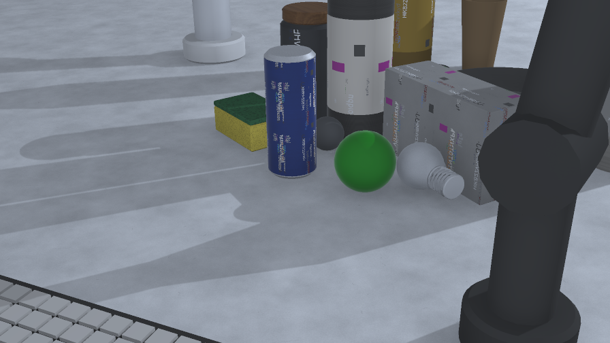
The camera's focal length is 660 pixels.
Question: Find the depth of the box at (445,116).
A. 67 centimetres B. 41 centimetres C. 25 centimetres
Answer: A

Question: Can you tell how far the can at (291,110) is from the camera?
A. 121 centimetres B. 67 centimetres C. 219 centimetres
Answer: B

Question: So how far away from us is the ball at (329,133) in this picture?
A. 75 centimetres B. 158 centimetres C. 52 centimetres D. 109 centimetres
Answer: A

